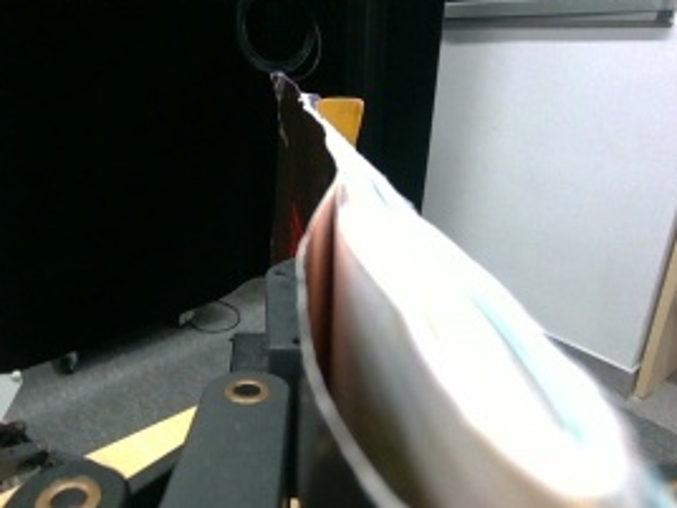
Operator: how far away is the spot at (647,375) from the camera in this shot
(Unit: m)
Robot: 1.494 m
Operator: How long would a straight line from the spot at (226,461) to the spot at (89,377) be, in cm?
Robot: 166.3 cm
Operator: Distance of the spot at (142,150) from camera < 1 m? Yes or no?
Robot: no
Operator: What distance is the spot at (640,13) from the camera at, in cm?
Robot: 127.3 cm
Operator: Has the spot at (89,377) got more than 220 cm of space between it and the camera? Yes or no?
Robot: no
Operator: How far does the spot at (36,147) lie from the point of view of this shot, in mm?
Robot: 1166 mm
